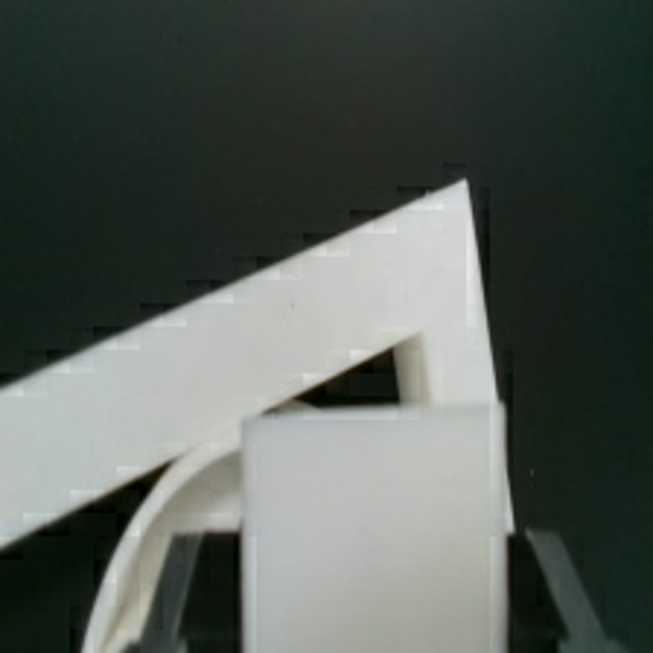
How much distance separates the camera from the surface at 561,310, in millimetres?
About 173 mm

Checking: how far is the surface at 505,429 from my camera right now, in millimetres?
About 170 mm

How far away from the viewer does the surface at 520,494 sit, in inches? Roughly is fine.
About 7 in

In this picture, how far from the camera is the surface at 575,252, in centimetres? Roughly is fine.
About 17 cm

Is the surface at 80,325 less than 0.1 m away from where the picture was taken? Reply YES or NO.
NO

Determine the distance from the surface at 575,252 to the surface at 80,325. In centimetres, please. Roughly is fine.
About 17 cm

